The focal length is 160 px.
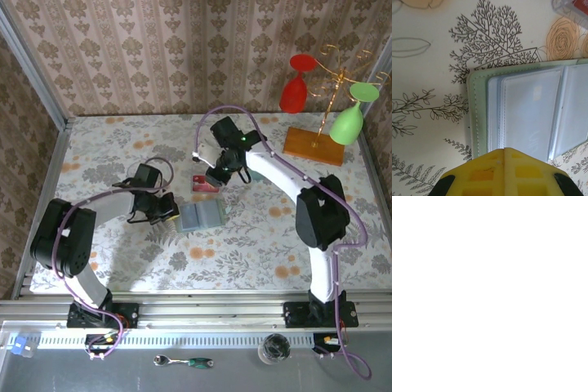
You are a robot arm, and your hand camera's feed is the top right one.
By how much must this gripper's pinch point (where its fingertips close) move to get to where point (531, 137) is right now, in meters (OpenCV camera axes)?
(0.025, -0.003, 0.033)

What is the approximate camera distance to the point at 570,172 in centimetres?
21.2

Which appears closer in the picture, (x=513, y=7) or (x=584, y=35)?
(x=513, y=7)

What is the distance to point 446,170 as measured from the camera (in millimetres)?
108

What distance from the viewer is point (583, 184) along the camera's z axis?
0.253 m

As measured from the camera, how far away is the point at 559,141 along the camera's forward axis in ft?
0.502

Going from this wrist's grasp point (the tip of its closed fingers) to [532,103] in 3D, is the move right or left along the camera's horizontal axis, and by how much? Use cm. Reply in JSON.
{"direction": "right", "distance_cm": 2.2}

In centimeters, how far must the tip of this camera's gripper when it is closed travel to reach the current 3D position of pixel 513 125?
2.5

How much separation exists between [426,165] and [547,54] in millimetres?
114

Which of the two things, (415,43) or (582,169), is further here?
(582,169)

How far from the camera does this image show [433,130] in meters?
0.094

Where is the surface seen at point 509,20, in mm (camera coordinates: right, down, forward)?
(12, -47, 95)

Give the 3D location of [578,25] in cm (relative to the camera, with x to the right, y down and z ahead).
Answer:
(7.4, -6.1, 12.7)

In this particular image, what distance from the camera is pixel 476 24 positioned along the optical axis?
87mm

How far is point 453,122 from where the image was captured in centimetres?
9.9

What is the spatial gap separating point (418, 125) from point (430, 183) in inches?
1.68

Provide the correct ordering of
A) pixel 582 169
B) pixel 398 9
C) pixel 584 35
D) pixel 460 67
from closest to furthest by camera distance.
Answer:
pixel 398 9 → pixel 460 67 → pixel 584 35 → pixel 582 169

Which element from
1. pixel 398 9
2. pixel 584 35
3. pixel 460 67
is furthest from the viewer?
pixel 584 35

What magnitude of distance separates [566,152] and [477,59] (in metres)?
0.147

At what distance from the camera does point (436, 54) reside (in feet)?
0.270

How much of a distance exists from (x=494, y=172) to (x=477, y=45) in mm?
66

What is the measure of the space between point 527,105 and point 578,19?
82 millimetres

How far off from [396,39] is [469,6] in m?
0.038

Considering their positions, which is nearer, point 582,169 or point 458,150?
point 458,150

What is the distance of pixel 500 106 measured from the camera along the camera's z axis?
0.102m

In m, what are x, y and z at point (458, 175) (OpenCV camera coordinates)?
(-0.013, 0.031, 0.065)

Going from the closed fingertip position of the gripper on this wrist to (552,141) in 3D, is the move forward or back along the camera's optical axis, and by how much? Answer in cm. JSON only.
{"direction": "forward", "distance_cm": 5.4}
